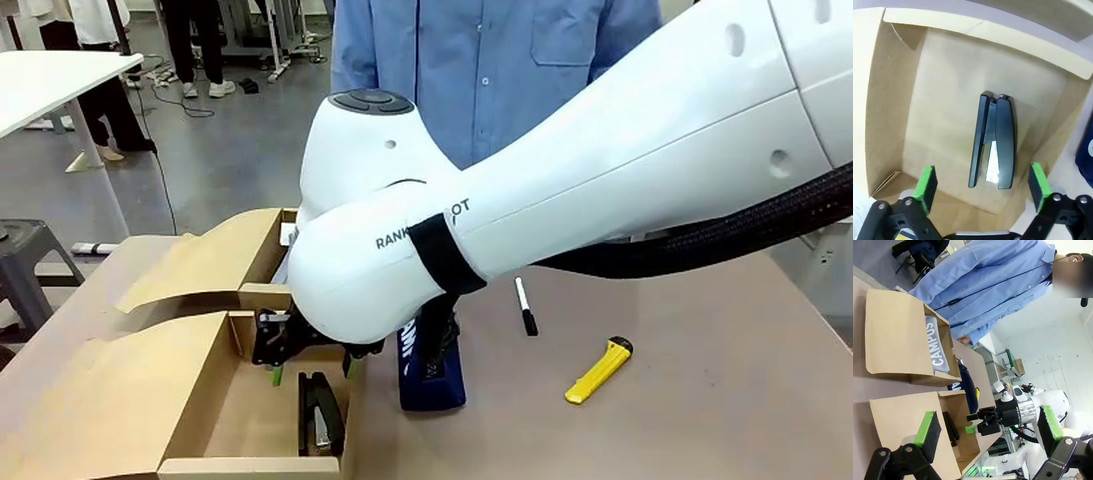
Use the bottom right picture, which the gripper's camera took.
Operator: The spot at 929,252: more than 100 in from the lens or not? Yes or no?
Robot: No
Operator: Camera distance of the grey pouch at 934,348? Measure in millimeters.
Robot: 529 mm or so.
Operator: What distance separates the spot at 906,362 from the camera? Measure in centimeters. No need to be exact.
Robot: About 40 cm.
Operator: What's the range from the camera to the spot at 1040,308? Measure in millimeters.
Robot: The camera is 2994 mm from the spot at 1040,308.
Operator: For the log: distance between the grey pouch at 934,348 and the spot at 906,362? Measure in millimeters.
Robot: ~140 mm
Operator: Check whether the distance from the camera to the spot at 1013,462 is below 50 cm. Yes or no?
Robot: No
